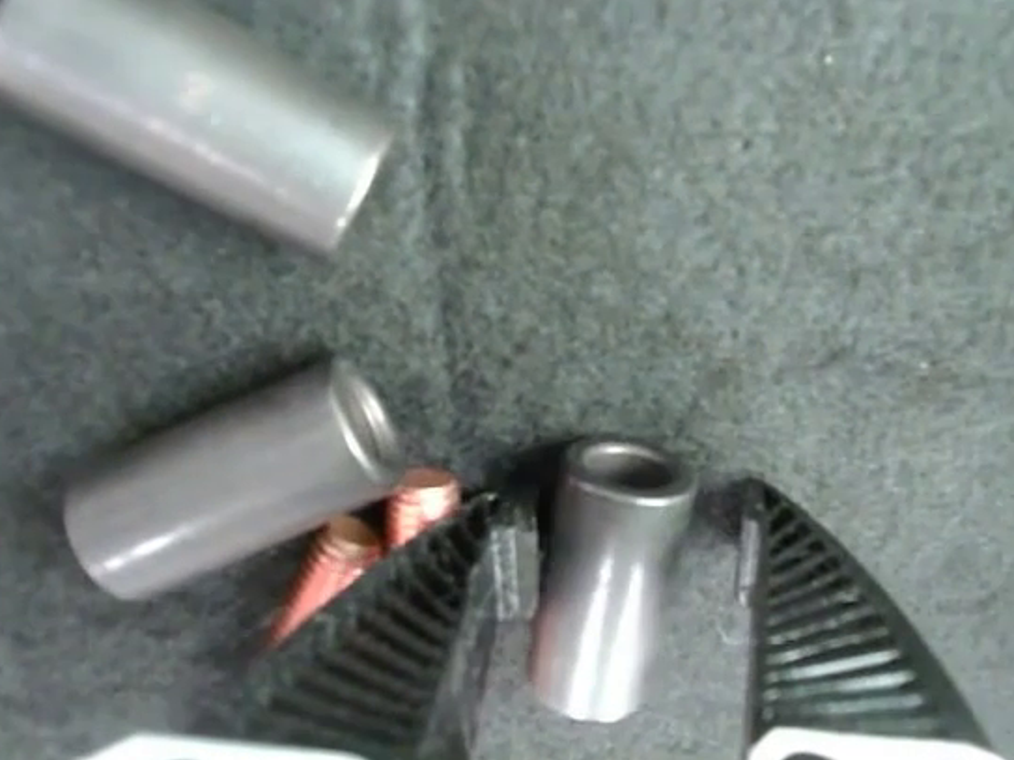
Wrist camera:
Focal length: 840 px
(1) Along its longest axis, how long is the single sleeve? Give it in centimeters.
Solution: 4.1cm
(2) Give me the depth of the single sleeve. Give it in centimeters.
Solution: 11.5cm
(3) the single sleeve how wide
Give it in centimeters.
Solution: 1.7cm
